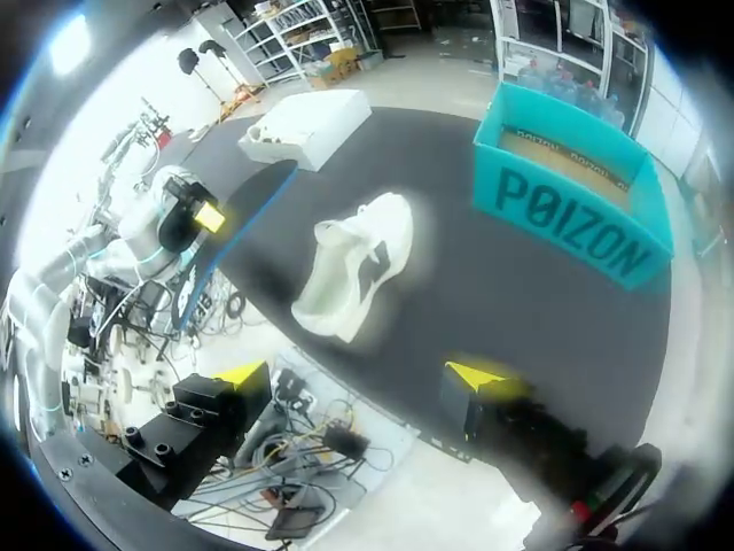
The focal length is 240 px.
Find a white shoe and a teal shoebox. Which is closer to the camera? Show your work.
White shoe: at (362, 249), depth ≈ 35.1 cm
Teal shoebox: at (539, 195), depth ≈ 28.2 cm
Comparison: 28.2 < 35.1
Closer to the camera: teal shoebox
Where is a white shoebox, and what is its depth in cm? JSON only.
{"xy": [310, 125], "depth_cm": 58.7}
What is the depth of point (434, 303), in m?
0.39
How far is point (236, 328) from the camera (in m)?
1.48
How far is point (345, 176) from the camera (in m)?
0.56
